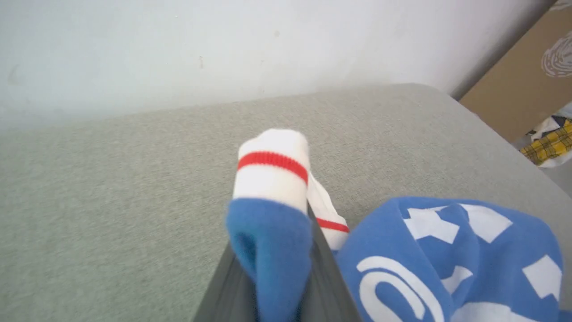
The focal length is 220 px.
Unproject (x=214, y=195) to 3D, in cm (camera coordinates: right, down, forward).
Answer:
(-5.9, 3.4, 18.7)

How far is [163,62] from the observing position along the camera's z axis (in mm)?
342

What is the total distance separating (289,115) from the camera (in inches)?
11.33

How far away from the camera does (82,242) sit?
0.469 ft

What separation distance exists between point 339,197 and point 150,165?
176 mm

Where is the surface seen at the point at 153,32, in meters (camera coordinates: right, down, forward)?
(-0.183, -0.172, 0.302)

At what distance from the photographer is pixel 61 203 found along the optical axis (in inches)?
6.15

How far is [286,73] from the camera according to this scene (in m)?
0.48

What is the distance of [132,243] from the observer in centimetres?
15.0

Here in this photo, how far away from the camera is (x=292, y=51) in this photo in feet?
1.44

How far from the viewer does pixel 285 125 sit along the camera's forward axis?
0.27 m

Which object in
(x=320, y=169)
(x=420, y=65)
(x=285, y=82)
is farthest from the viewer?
(x=420, y=65)

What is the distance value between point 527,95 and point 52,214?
3.585 feet

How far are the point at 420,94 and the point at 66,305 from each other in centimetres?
55.8

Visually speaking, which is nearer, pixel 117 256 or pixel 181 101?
pixel 117 256

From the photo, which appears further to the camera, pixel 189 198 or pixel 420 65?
pixel 420 65

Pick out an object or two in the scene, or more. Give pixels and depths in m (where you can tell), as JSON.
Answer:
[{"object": "cardboard box", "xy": [514, 80], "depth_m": 0.682}, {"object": "yellow plaid cloth", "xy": [547, 146]}]

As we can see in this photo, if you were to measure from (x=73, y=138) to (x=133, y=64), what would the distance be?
0.576ft
